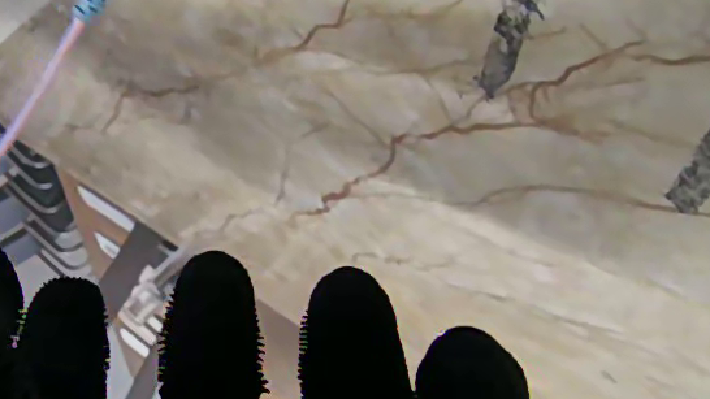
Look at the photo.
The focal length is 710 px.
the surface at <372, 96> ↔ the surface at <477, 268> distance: 3 inches.
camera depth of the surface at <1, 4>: 18 inches.
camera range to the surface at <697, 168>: 8 inches.
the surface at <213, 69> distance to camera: 13 inches.
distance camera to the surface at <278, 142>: 13 inches.
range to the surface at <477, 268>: 12 inches.
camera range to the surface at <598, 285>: 10 inches.
